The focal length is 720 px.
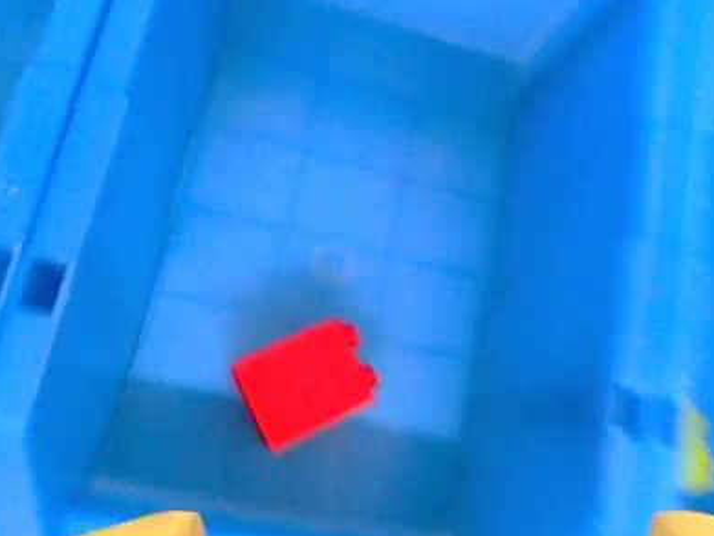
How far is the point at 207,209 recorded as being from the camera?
0.279 meters

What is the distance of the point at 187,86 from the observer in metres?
0.242

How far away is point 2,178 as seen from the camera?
0.161 metres

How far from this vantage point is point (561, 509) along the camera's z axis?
189mm

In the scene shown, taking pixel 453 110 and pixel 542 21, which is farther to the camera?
pixel 453 110

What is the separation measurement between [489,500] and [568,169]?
0.378 ft

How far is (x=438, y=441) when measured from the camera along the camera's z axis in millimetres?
277

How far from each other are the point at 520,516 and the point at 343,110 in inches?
6.83

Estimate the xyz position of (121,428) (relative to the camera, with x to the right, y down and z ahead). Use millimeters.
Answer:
(-81, 56, 256)

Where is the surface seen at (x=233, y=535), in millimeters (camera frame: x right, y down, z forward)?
(-35, 77, 210)

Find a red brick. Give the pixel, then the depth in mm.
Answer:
[304,381], 241 mm

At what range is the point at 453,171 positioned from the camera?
302 mm

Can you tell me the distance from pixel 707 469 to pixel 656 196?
130mm

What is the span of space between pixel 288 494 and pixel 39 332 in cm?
13.4

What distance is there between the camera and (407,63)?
1.011ft

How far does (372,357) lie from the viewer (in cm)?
27.9

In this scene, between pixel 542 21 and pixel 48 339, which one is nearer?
pixel 48 339

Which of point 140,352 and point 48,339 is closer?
point 48,339
